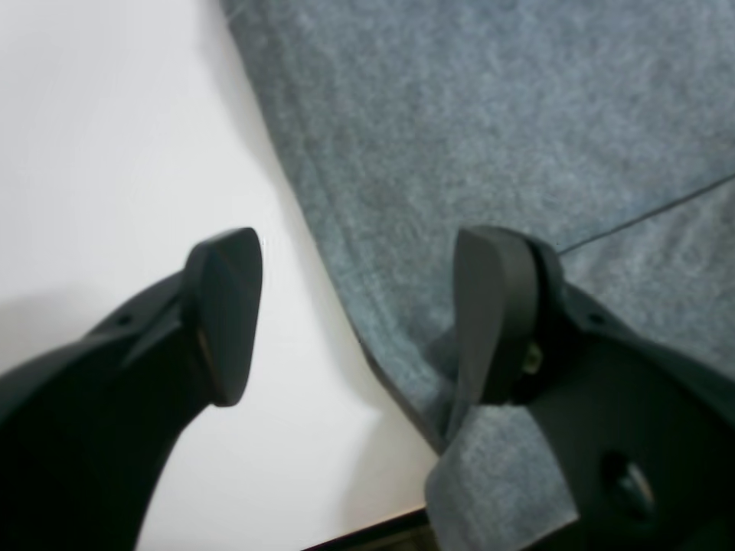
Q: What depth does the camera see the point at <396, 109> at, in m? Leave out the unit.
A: 0.184
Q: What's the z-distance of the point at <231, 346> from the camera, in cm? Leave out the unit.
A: 9.1
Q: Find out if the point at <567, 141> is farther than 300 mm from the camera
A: no
